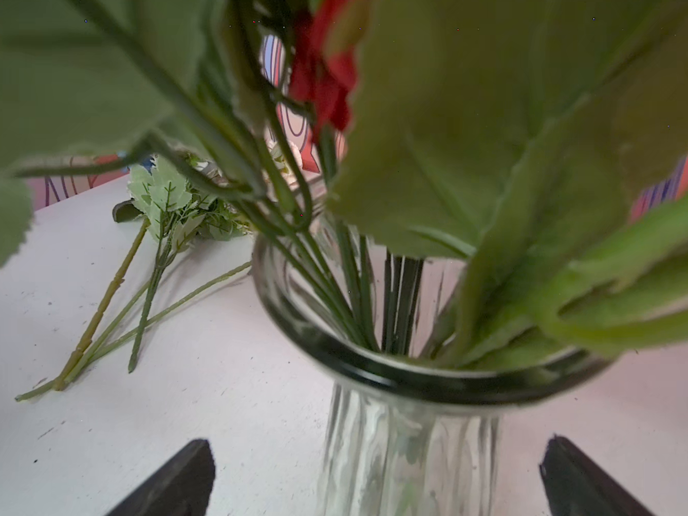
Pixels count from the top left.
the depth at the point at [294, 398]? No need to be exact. Approximately 30 cm
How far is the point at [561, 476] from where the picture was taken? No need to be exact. Approximately 8 cm
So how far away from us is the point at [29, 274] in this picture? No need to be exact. Approximately 45 cm
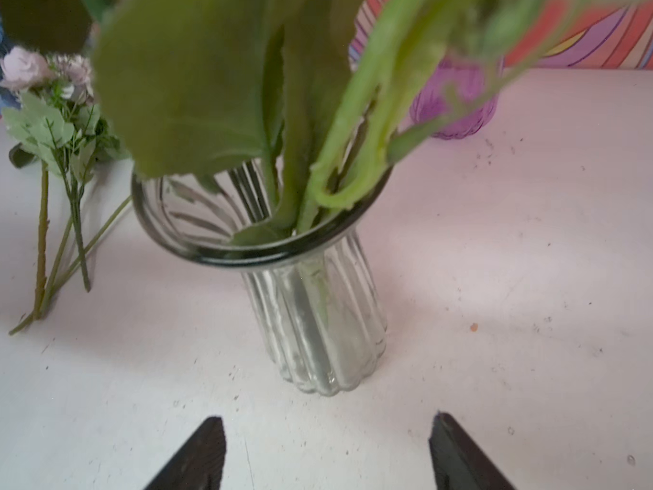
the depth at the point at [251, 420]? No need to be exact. Approximately 27 cm
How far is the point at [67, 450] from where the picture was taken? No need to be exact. Approximately 28 cm
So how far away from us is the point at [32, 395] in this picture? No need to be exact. Approximately 30 cm
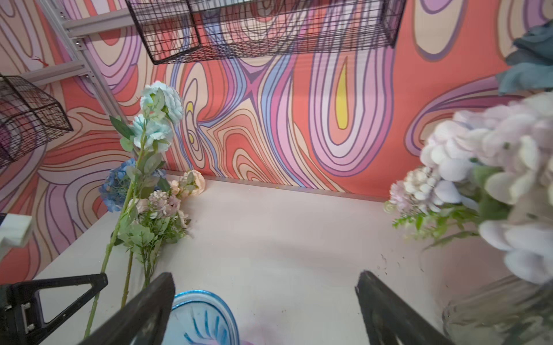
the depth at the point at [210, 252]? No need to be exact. Approximately 47 cm
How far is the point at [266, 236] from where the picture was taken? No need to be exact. Approximately 48 cm
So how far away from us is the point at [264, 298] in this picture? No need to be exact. Approximately 38 cm
